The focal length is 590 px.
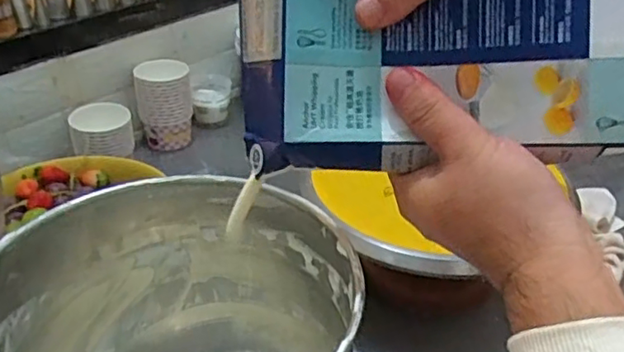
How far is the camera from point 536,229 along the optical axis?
262 millimetres

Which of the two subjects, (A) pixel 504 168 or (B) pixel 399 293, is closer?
(A) pixel 504 168

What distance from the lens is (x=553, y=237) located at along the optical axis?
0.857ft

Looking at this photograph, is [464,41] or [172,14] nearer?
[464,41]

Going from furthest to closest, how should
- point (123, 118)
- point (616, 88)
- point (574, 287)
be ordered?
1. point (123, 118)
2. point (616, 88)
3. point (574, 287)

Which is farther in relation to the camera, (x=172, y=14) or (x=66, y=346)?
(x=172, y=14)

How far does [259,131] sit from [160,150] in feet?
2.11

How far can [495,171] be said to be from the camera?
27.2 cm

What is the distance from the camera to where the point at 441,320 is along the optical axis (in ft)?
2.18

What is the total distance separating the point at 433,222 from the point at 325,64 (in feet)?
0.32

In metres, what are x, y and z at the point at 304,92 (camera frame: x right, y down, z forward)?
(-0.004, -0.043, 0.307)

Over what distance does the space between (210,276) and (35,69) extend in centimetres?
48.1

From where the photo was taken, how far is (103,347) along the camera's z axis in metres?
0.46

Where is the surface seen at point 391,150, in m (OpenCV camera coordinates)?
(0.041, -0.013, 0.305)

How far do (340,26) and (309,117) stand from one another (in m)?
0.05

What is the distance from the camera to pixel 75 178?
2.336ft

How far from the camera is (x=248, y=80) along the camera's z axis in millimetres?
328

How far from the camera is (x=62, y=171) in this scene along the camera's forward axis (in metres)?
0.71

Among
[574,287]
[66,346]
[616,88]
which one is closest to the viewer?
[574,287]

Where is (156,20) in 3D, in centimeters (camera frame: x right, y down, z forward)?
(-24.5, -24.5, 93.6)

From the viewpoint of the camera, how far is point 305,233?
1.336ft

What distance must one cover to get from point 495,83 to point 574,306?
115mm

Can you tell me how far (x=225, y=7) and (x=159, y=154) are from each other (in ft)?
0.97
